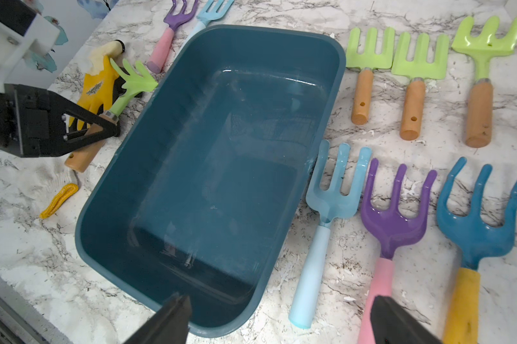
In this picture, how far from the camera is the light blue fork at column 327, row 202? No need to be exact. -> Measured from the camera, the light blue fork at column 327, row 202 is 27 cm away.
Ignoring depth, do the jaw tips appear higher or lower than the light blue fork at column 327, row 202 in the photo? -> In the photo, the jaw tips appear lower than the light blue fork at column 327, row 202.
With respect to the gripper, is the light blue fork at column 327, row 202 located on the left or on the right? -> In this image, the light blue fork at column 327, row 202 sits on the gripper's right.
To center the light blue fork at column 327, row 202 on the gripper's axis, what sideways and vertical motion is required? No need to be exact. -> The alignment correction needed for the light blue fork at column 327, row 202 in the tool frame is 6 cm right and 5 cm down.
